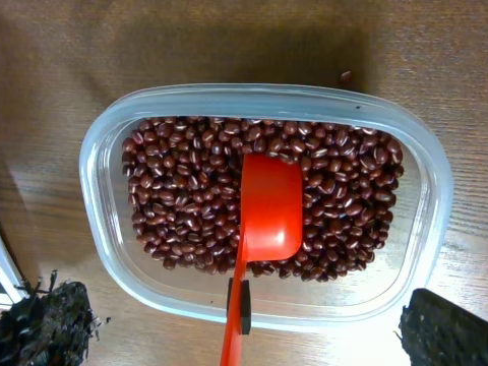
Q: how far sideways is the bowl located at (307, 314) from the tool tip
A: Roughly 2.9 cm right.
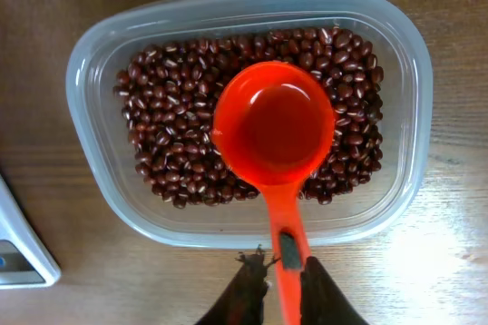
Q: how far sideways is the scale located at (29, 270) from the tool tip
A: Roughly 22.8 cm left.
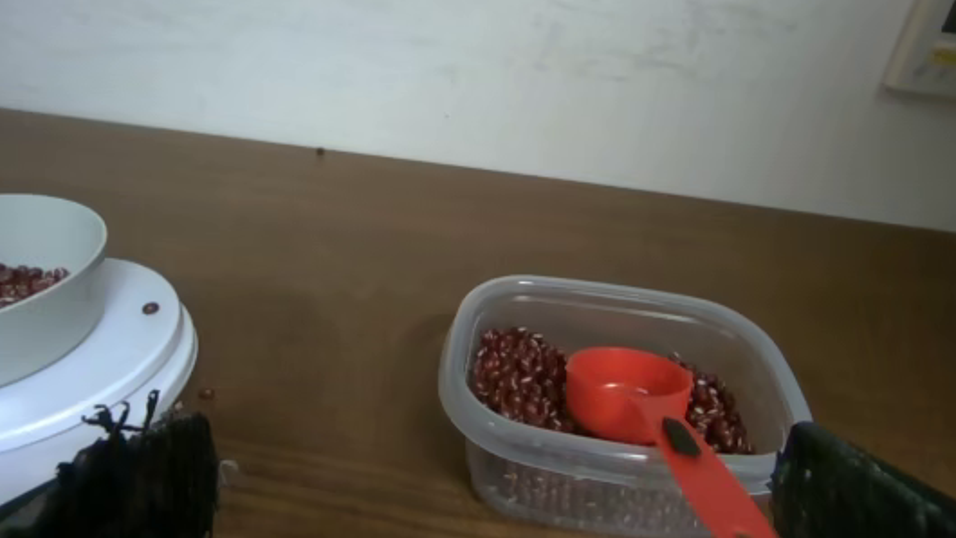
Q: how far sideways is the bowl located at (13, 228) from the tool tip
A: Roughly 26.4 cm left.
